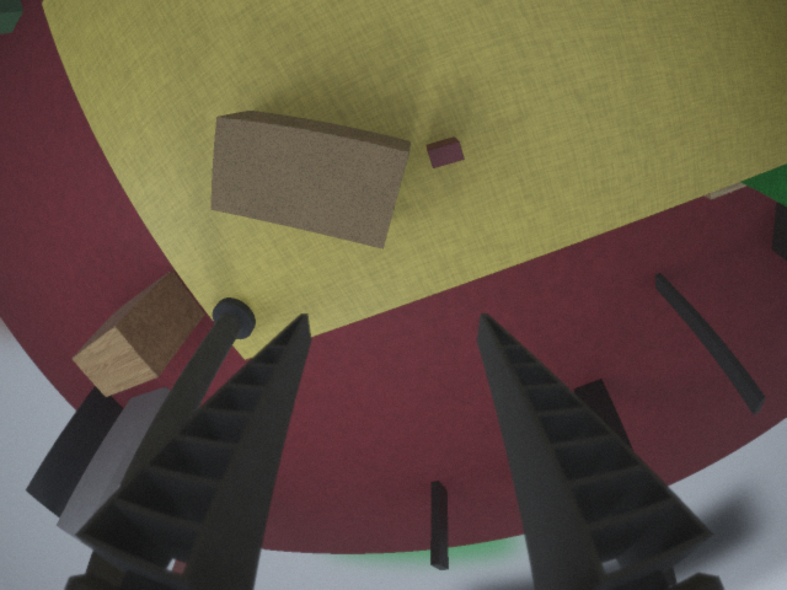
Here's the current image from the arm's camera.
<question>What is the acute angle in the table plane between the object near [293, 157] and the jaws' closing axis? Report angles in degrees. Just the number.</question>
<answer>14</answer>
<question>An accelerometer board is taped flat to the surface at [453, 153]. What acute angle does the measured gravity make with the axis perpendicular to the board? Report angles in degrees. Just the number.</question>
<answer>0</answer>
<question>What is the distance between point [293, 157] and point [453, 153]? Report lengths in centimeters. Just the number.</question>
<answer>19.5</answer>
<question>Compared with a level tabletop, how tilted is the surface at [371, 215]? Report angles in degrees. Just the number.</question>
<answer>0</answer>
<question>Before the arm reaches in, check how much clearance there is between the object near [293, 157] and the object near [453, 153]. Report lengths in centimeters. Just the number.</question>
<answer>2.1</answer>
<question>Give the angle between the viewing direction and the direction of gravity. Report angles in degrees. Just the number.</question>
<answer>33</answer>
